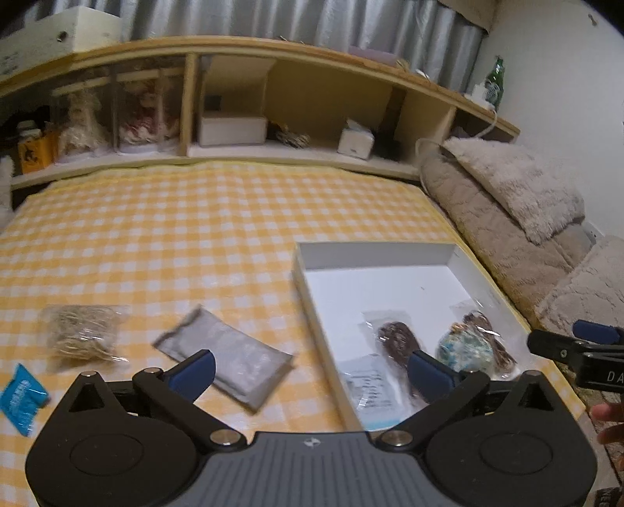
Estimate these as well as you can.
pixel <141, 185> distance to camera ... 49.6 centimeters
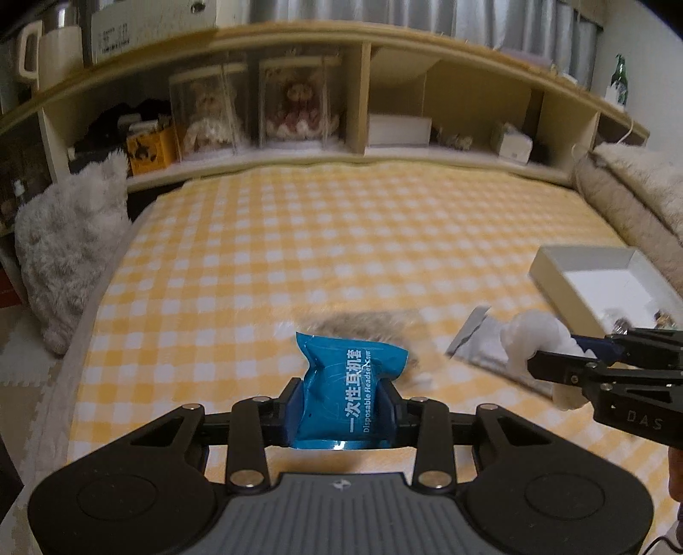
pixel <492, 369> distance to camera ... 29.3 centimeters
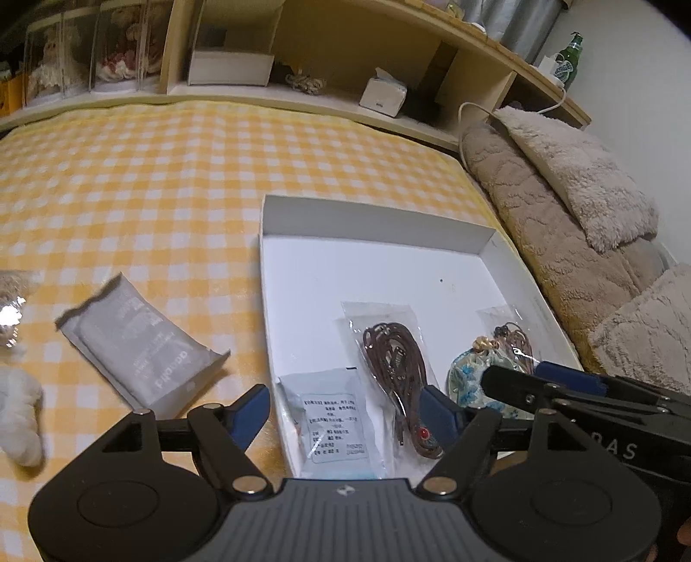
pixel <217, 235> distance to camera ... 30.6 centimeters
